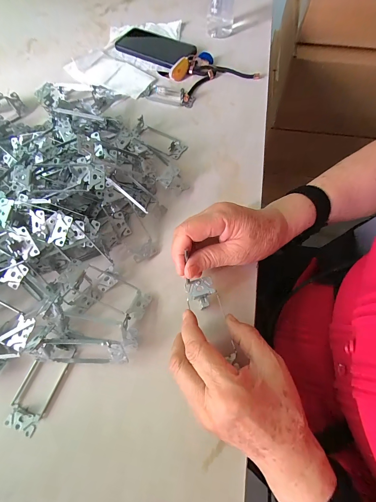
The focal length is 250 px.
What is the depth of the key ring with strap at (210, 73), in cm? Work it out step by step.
Opposite edges: (158, 71), (262, 75)
Actual size across the view ≈ 20.1 cm
Apparent size = √((262 - 158)² + (75 - 71)²) = 104 px
Distance from the camera = focal length × actual size / apparent size = 250 × 20.1 / 104 = 48.3 cm
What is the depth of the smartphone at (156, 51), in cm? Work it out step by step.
Opposite edges: (123, 35), (193, 55)
Actual size across the view ≈ 15.2 cm
Apparent size = √((193 - 123)² + (55 - 35)²) = 73 px
Distance from the camera = focal length × actual size / apparent size = 250 × 15.2 / 73 = 52.1 cm
